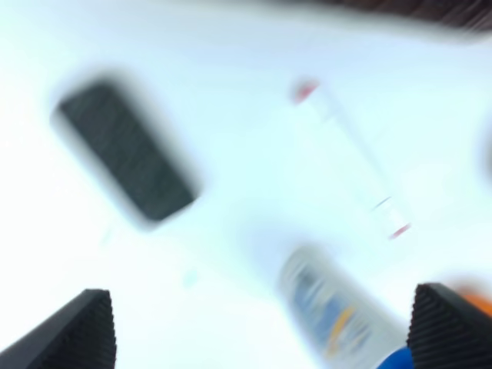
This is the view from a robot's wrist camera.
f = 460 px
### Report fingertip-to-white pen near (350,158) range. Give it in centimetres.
26.3 cm

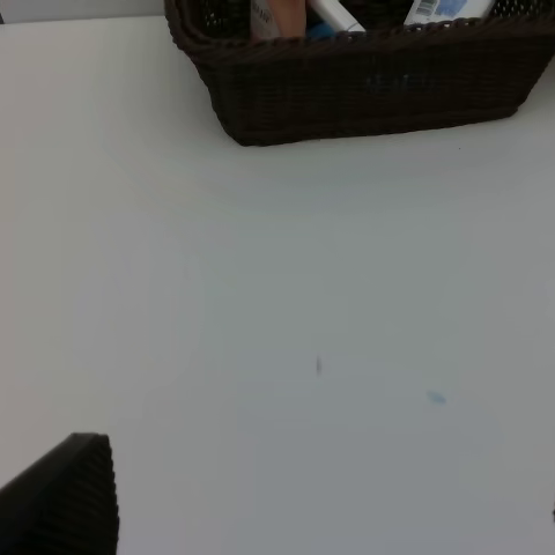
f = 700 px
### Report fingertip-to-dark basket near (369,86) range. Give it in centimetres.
37.8 cm

